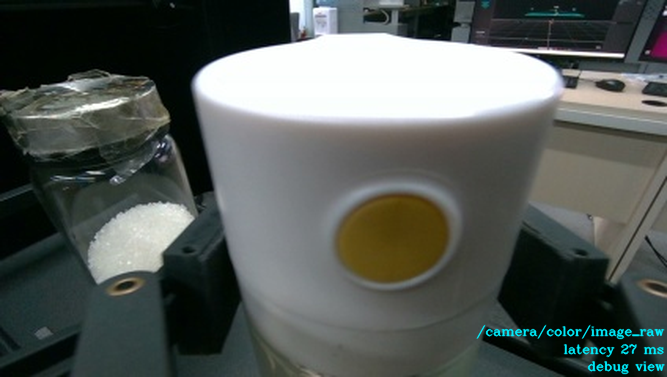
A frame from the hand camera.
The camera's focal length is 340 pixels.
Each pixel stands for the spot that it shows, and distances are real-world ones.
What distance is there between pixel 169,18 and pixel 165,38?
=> about 7.7 cm
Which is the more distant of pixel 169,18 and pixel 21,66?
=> pixel 169,18
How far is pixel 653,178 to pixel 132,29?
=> about 188.1 cm
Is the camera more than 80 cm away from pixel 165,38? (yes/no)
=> yes
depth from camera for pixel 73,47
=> about 105.4 cm
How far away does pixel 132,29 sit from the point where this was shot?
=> about 117.9 cm
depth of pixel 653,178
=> about 118.0 cm
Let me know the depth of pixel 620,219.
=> about 128.3 cm
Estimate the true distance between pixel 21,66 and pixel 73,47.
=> about 14.9 cm
